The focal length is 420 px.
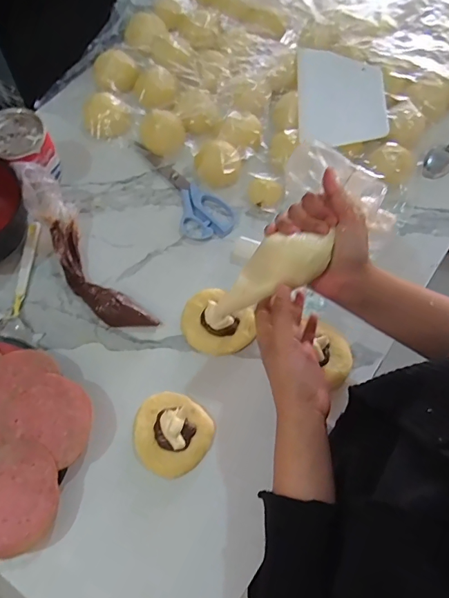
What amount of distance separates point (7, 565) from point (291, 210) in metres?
0.431

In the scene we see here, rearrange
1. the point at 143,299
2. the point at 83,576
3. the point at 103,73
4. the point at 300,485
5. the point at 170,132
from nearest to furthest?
the point at 300,485 → the point at 83,576 → the point at 143,299 → the point at 170,132 → the point at 103,73

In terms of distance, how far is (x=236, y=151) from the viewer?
0.583 meters

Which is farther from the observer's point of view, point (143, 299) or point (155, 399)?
point (143, 299)

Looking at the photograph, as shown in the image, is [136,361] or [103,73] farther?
[103,73]

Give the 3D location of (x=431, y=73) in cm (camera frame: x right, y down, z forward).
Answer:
(31.0, -33.7, 65.6)

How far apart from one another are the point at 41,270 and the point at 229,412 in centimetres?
29.5

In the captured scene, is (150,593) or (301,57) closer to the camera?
(150,593)

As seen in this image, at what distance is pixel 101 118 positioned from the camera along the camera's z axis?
0.594 meters

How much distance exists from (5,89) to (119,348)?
4.410 feet

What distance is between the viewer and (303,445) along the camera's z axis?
329mm

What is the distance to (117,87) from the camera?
623 millimetres

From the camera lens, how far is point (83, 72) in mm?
646

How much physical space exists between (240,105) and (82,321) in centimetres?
37.0

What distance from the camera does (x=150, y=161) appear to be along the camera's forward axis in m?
0.604

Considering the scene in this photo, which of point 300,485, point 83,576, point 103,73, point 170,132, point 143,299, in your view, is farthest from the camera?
point 103,73

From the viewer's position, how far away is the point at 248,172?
578 millimetres

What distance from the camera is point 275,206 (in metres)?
0.571

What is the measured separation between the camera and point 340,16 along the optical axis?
0.694 metres

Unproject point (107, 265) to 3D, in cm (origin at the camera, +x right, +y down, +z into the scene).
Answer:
(-14.9, -4.3, 53.7)

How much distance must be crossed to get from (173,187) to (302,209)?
264 mm

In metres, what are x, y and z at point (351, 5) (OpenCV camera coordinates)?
(0.204, -0.471, 0.707)

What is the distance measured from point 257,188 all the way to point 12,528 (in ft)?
1.575
